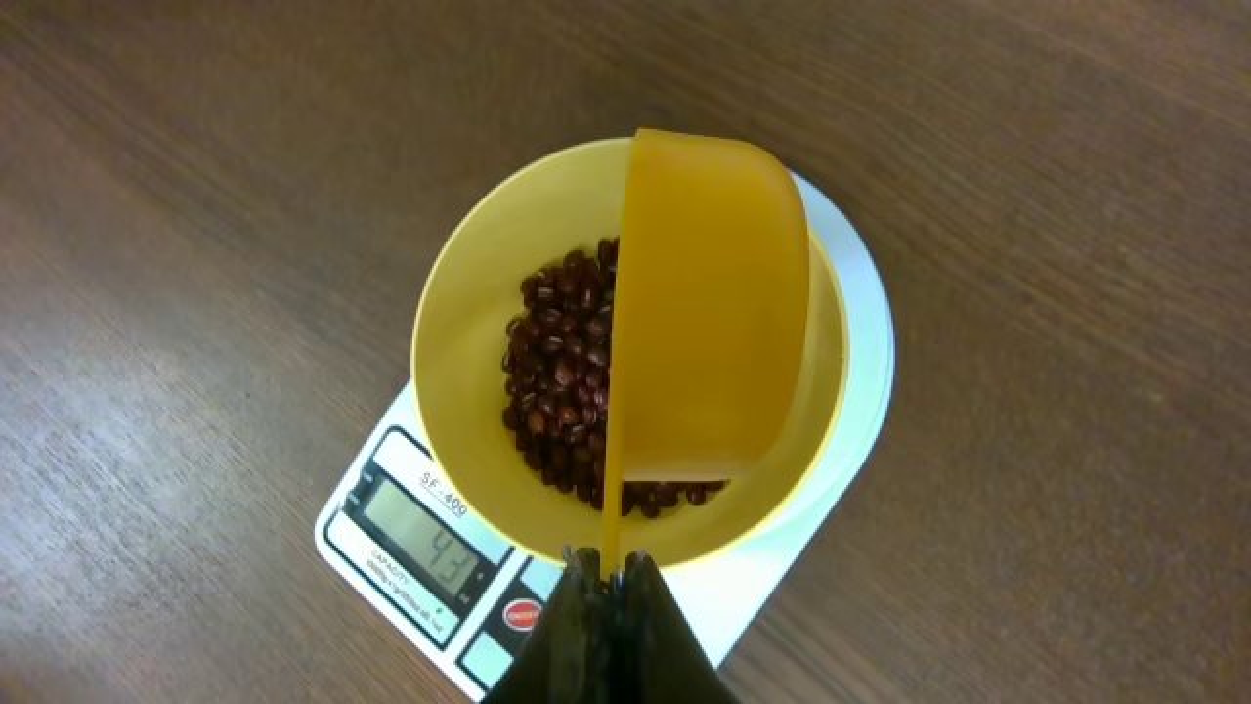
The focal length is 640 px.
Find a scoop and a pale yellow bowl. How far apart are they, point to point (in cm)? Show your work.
Scoop: pixel (710, 304), depth ~ 10.2 cm
Pale yellow bowl: pixel (550, 212), depth ~ 20.1 cm
Gap in the image plane ~ 5.2 cm
Depth gap = 20.1 - 10.2 = 9.9 cm
Distance = sqrt(gap in the image plane**2 + depth gap**2) = sqrt(5.2**2 + 9.9**2) = 11.2 cm
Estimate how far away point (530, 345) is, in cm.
21.2
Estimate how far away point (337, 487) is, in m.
0.251
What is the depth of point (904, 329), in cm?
24.2
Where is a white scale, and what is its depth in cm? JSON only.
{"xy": [454, 583], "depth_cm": 23.4}
